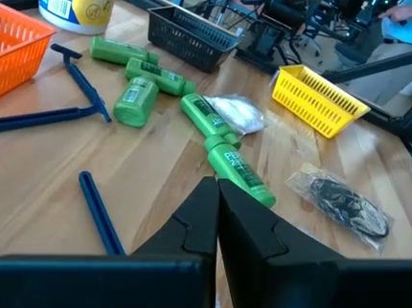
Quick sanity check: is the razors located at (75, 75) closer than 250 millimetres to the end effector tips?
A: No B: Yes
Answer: A
